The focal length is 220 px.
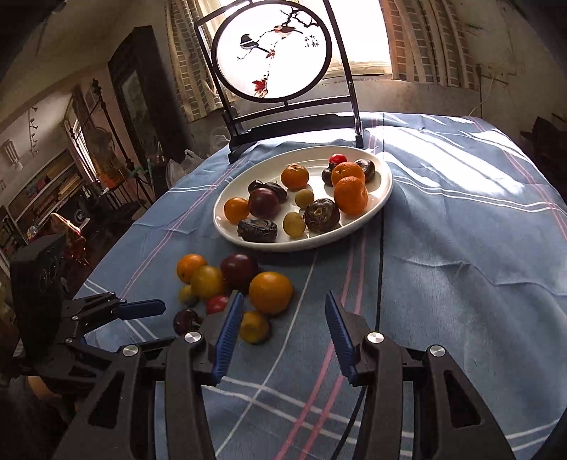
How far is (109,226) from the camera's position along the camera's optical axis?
268.1 centimetres

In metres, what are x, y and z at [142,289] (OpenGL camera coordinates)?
(-0.212, -0.073, -0.270)

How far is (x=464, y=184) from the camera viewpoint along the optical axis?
246 millimetres

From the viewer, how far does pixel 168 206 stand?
0.452m

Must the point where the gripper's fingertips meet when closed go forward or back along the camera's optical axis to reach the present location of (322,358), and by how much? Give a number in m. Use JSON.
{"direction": "forward", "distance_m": 0.019}

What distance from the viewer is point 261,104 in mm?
1174

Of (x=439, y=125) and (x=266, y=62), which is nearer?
(x=266, y=62)

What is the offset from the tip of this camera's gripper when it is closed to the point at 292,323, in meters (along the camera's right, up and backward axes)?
(0.005, -0.035, -0.051)

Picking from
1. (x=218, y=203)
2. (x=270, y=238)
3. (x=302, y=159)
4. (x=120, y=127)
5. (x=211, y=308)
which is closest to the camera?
(x=211, y=308)

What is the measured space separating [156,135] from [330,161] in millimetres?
1645

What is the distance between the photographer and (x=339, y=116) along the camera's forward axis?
0.466m

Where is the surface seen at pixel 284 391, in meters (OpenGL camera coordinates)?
(-0.001, -0.112, -0.135)

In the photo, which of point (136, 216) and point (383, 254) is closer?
point (383, 254)

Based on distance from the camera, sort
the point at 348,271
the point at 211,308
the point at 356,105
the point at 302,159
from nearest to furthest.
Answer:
the point at 211,308 → the point at 348,271 → the point at 302,159 → the point at 356,105

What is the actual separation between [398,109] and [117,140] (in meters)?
2.398

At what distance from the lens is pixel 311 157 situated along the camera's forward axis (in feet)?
1.240

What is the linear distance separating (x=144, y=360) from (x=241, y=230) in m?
0.185

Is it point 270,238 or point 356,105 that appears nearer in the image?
point 270,238

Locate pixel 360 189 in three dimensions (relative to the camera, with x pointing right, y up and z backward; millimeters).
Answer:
(85, 58, -231)

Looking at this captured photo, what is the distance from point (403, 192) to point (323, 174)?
123 mm

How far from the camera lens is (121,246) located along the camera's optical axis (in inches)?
15.19

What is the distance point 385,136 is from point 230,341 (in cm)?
52.8

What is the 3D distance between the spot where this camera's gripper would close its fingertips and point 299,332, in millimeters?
59

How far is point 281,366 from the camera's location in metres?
0.151

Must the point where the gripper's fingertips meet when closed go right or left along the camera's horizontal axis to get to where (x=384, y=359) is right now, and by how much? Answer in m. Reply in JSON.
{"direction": "right", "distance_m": 0.034}

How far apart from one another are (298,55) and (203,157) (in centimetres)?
117.9

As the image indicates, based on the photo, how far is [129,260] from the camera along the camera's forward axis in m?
0.341
